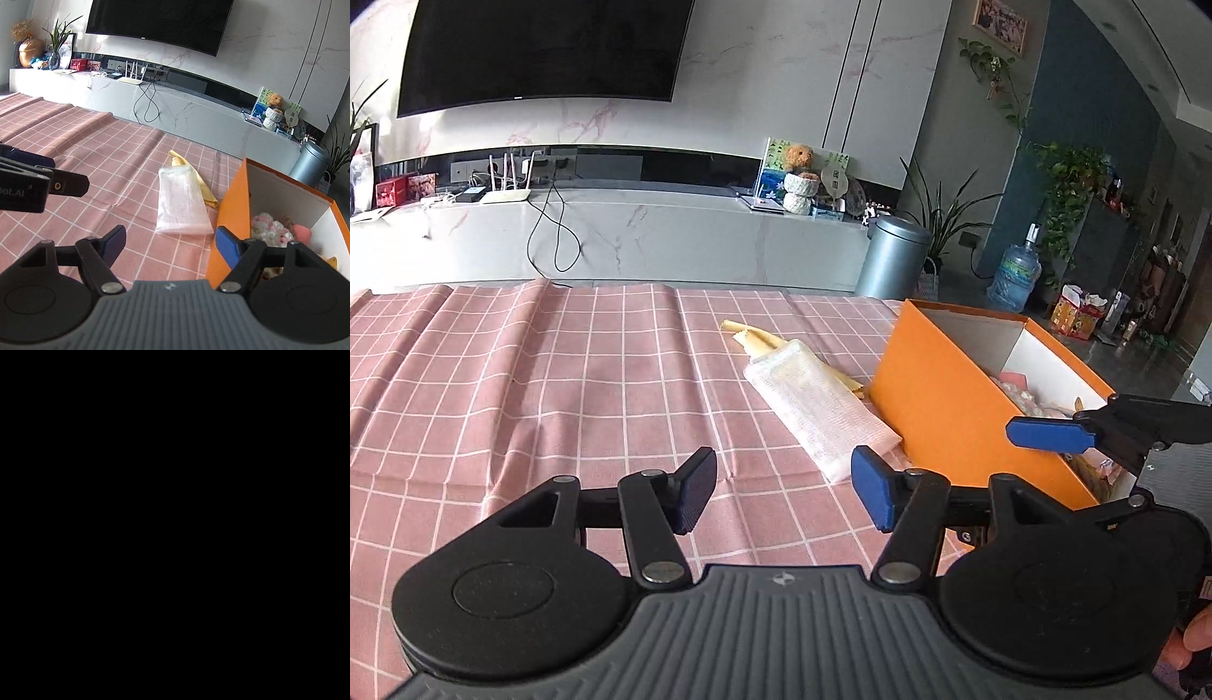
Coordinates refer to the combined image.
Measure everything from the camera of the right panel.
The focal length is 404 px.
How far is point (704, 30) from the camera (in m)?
1.19
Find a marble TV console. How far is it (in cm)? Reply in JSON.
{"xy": [652, 226], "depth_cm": 139.4}
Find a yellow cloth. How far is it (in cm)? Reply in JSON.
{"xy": [754, 340], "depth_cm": 45.3}
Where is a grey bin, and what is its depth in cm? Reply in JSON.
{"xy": [892, 259], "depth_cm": 157.1}
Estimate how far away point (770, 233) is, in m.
1.57
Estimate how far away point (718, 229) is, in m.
1.49
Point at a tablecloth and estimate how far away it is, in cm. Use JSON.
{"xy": [539, 388], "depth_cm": 32.4}
